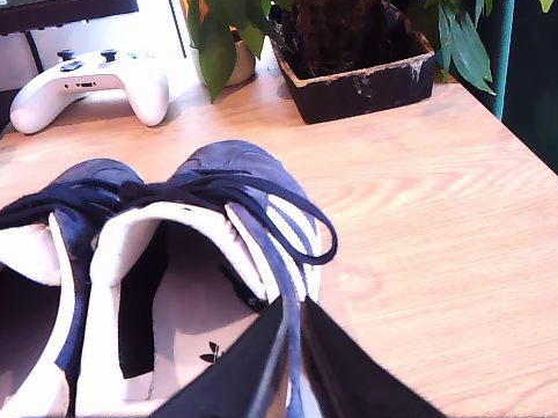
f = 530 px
depth from camera for the white game controller located at (94, 82)
In cm, please.
Around 50 centimeters
Find the depth of the potted plant located at (353, 24). In cm, please.
Around 48 centimeters
What's the depth of the surface at (405, 316) in this frame (cm)?
Around 28 centimeters
Along the viewing direction, how far away is the surface at (75, 411) (cm)?
Around 18 centimeters
From the camera, how far is the surface at (477, 220) (cm)?
Around 33 centimeters
